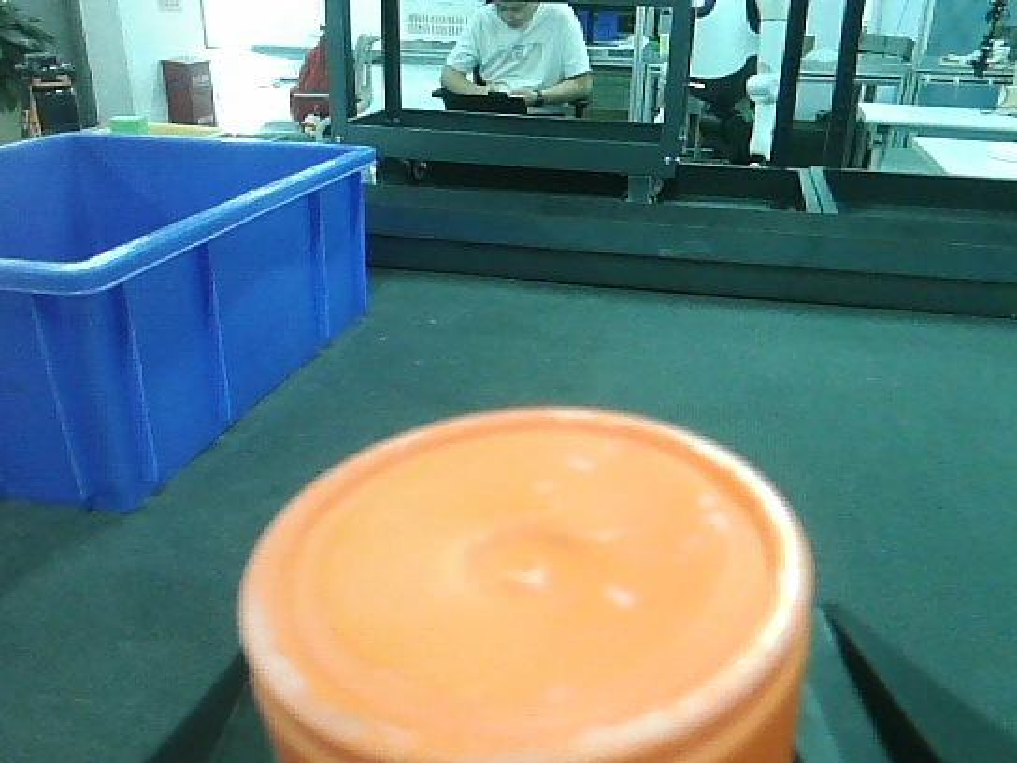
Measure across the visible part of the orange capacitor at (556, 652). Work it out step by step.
Physical span ≈ 4.7 cm
Edges: (245, 652), (808, 652)
Span in the image = 808 - 245 = 563 px
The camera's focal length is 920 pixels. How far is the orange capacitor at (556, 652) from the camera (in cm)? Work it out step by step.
Depth = focal length × physical span / span in the image = 920 × 4.7 / 563 = 7.7 cm
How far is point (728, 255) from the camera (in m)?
1.046
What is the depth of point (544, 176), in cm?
189.7
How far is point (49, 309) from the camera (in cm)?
55.3
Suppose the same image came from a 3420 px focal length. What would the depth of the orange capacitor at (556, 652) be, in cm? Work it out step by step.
Depth = focal length × physical span / span in the image = 3420 × 4.7 / 563 = 28.6 cm
